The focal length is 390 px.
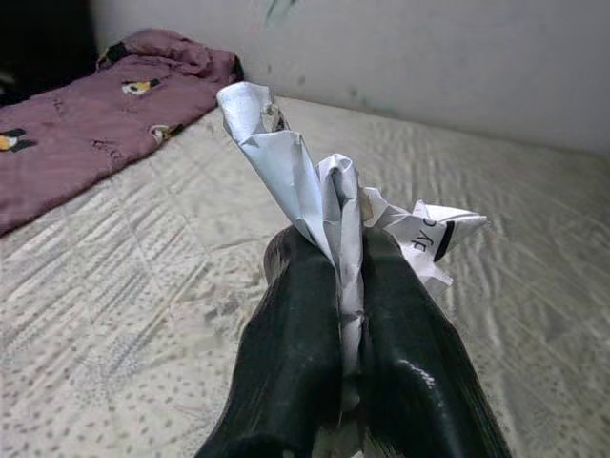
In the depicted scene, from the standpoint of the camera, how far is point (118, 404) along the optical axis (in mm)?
440

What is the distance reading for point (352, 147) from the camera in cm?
104.6

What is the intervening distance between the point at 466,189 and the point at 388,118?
42.9 cm

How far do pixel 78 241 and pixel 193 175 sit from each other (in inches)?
11.08

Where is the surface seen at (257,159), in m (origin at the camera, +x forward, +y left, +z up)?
(0.085, 0.010, 0.015)

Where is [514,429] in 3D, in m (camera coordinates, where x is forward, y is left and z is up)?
(0.463, -0.249, -0.241)

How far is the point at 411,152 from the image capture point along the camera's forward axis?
1064 millimetres

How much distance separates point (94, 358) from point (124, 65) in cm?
110.9

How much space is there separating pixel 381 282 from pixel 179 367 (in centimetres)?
47.9

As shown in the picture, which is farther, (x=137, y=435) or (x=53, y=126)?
(x=53, y=126)

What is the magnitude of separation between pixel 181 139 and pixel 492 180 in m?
0.790

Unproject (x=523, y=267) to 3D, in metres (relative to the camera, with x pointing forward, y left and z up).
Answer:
(0.716, -0.404, -0.075)

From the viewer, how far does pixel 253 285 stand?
1.990ft

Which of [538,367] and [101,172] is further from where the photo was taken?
[101,172]

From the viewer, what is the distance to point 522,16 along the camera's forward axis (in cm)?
104.6

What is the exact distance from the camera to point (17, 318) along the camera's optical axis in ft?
1.704

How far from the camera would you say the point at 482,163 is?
1.054m

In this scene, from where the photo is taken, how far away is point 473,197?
90.1 cm

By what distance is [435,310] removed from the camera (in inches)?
2.47

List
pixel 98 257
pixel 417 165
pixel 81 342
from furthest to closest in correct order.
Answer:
pixel 417 165
pixel 98 257
pixel 81 342

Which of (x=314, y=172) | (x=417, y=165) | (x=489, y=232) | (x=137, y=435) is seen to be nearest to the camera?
(x=314, y=172)

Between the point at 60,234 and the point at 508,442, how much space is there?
0.723m

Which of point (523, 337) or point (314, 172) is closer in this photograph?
point (314, 172)
